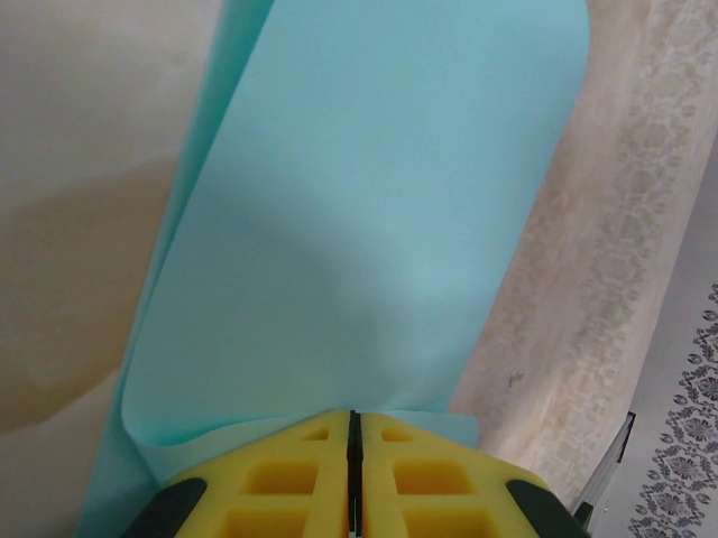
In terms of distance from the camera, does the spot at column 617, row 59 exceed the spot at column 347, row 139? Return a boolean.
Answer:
True
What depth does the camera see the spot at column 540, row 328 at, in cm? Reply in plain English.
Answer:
The z-distance from the camera to the spot at column 540, row 328 is 18.3 cm.
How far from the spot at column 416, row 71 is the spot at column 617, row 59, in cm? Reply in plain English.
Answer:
The distance from the spot at column 617, row 59 to the spot at column 416, row 71 is 12.7 cm.
